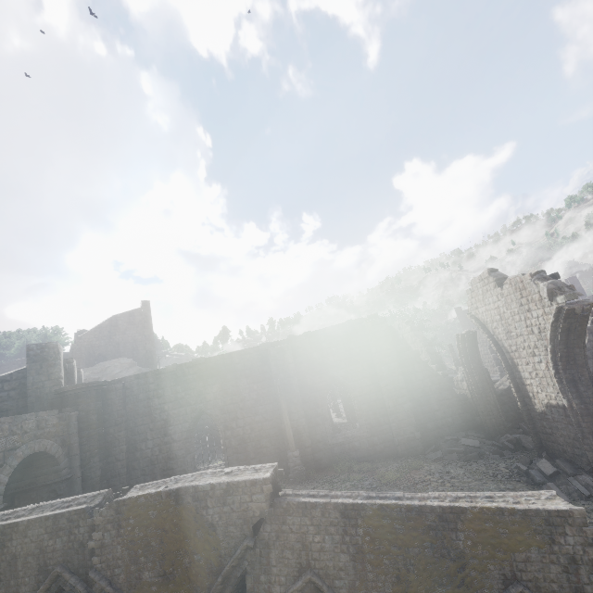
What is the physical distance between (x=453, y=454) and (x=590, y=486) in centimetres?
508

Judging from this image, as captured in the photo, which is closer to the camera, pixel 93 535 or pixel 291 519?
pixel 291 519

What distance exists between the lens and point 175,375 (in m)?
16.8

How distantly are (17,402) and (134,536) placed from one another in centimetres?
1298

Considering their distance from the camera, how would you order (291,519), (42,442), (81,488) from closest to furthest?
(291,519) < (42,442) < (81,488)

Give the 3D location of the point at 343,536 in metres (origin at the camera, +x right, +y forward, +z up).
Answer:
(0.99, 6.27, -5.09)

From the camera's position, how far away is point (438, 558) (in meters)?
5.96

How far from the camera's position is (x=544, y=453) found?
11.0 meters

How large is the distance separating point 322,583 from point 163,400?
13.1 meters

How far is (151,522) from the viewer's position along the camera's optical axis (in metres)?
6.86

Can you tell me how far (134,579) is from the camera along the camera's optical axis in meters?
6.75

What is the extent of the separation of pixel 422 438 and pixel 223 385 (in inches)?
431

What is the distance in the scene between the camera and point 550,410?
10523mm

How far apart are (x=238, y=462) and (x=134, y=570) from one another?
9.04m

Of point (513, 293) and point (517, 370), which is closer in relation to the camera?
point (513, 293)

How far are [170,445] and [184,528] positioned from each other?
10452 mm

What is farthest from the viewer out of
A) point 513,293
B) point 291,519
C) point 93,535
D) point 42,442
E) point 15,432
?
point 42,442

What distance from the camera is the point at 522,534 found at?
5867 mm

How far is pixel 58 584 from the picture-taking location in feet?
23.7

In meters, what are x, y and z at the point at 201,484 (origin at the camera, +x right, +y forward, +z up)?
(-2.18, 6.82, -4.31)

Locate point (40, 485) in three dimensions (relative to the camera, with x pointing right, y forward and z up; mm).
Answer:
(-11375, 13164, -8413)

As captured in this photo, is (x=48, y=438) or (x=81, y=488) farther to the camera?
(x=81, y=488)

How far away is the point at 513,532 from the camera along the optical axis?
19.3 feet
